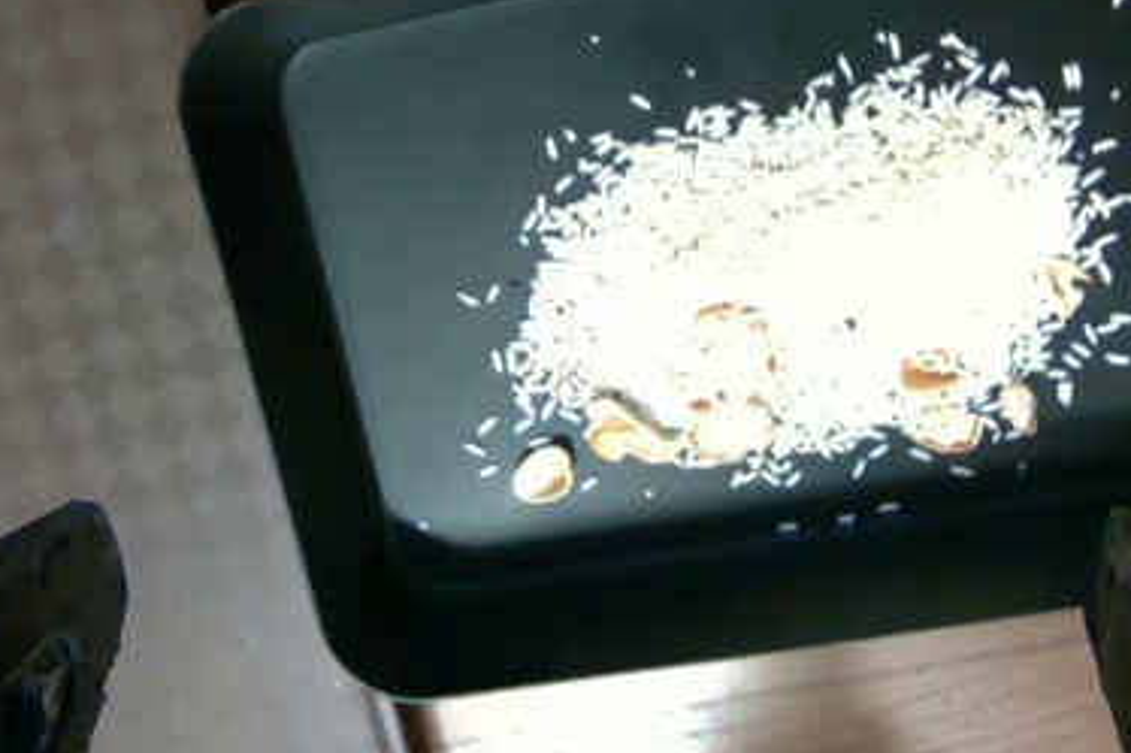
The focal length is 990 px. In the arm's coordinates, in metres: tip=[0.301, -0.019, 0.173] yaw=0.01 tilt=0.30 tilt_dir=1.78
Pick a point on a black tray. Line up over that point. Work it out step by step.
Black tray: pixel (382, 86)
Where the gripper would land: (635, 271)
Error right in the image ≈ -0.070 m
Error up in the image ≈ 0.051 m
Image right, in the arm's axes = (cos(yaw), sin(yaw)) = (cos(0.01), sin(0.01)) = (1.000, 0.010)
Image up, in the arm's axes = (-sin(yaw), cos(yaw)) = (-0.010, 1.000)
Move = error right * image right + error up * image up = -0.070 * (1.000, 0.010) + 0.051 * (-0.010, 1.000) = (-0.071, 0.050) m
Goal = tip + move = (0.301, -0.019) + (-0.071, 0.050) = (0.230, 0.031) m
Distance to move = sqrt((-0.071)^2 + 0.050^2) = 0.087 m
Already lined up (within 0.02 m)? 0.087 >= 0.02, so no
